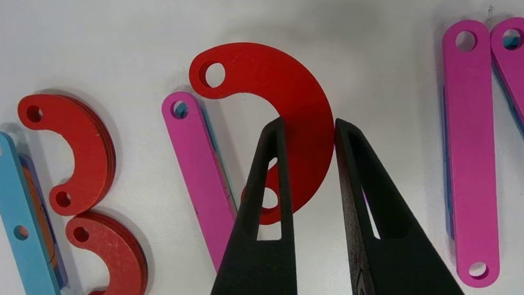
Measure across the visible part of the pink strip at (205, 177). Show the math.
Real size ≈ 2.2 cm
Opposite edges: (186, 184), (223, 172)
Size in pixels = sqrt((223 - 186)^2 + (184 - 172)^2) = 39 px
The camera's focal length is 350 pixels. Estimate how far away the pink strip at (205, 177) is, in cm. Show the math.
Distance from the camera = focal length * real size / size in pixels = 350 * 2.2 / 39 = 19.7 cm
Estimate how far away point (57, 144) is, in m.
0.20
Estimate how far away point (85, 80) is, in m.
0.19
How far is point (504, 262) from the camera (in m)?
0.18
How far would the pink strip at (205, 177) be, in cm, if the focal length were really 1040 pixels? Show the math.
Distance from the camera = focal length * real size / size in pixels = 1040 * 2.2 / 39 = 58.7 cm
